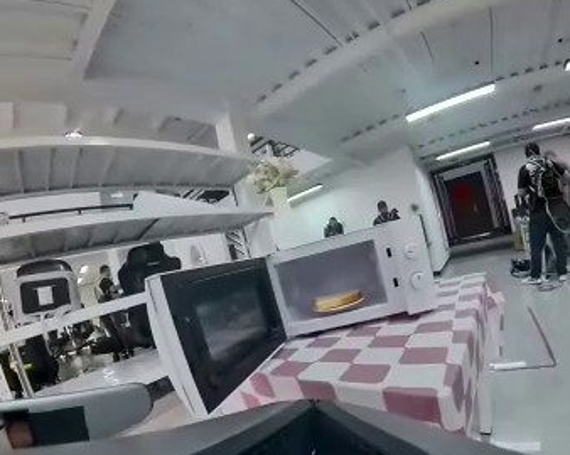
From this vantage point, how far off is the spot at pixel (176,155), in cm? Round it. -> Its depth is about 169 centimeters.
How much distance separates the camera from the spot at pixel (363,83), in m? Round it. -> About 2.96 meters from the camera.
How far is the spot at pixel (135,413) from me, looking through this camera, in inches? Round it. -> It's 5 inches away.
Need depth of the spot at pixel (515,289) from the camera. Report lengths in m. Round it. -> It's 2.27 meters away.
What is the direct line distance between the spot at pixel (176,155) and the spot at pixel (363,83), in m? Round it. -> roughly 2.46 meters
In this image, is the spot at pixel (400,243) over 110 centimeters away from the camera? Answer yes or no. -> no
